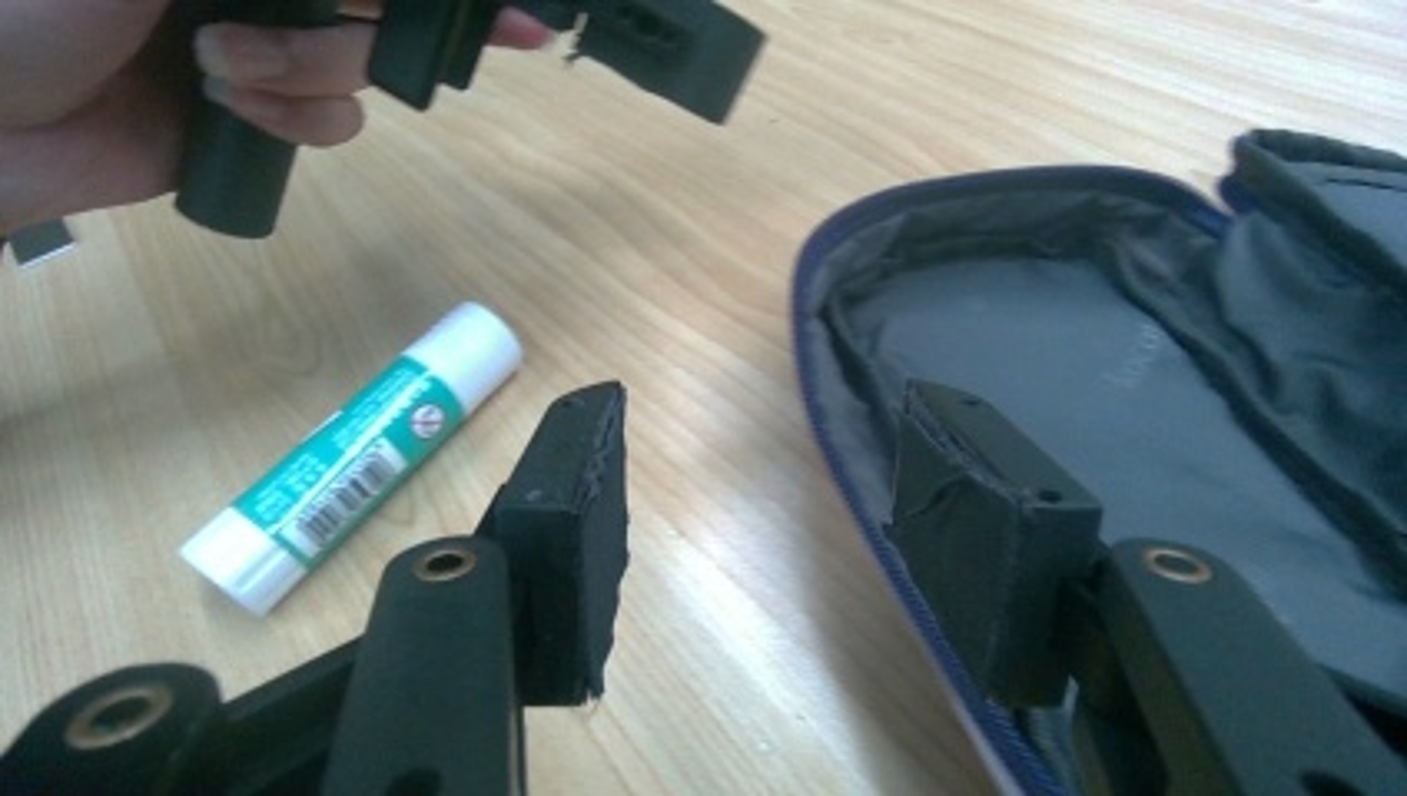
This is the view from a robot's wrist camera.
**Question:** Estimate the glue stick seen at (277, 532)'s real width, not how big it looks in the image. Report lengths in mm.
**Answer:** approximately 24 mm

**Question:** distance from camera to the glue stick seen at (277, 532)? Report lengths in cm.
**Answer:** approximately 17 cm

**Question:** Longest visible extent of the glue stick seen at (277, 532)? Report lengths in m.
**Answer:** approximately 0.10 m

